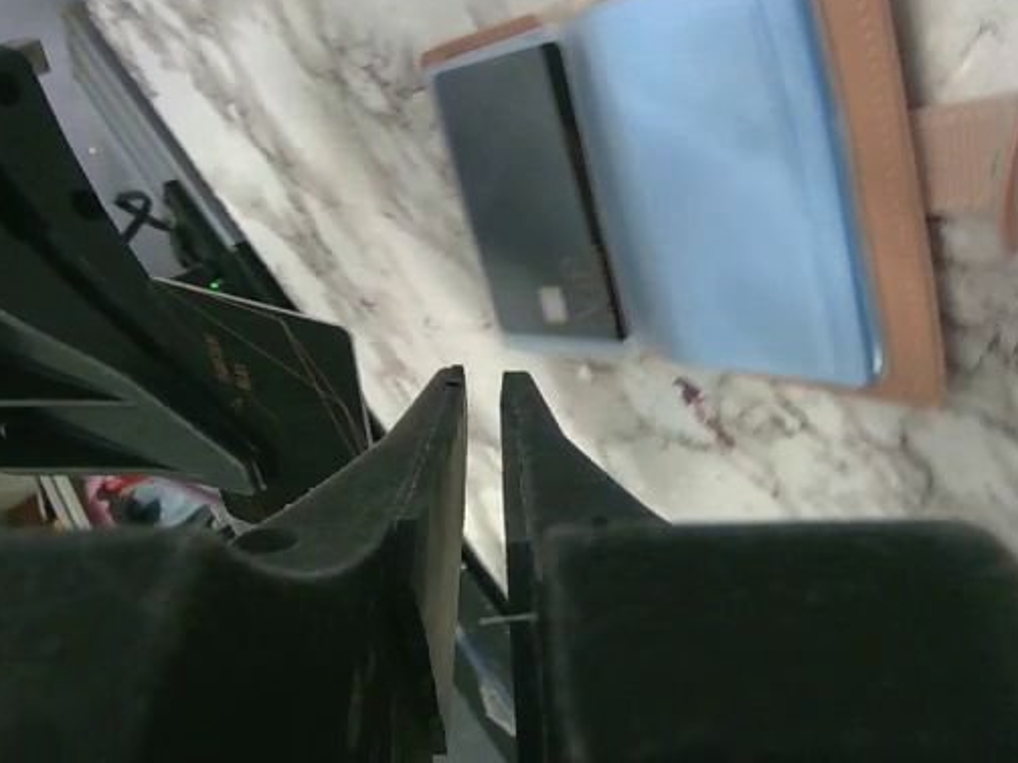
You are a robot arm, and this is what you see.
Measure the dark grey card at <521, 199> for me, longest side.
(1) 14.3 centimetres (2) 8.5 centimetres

2

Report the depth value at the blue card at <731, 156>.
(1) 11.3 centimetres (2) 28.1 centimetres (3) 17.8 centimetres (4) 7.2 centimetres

3

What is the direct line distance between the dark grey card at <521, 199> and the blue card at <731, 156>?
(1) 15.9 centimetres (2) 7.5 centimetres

2

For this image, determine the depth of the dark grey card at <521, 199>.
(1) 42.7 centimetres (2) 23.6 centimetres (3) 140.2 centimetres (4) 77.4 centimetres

2

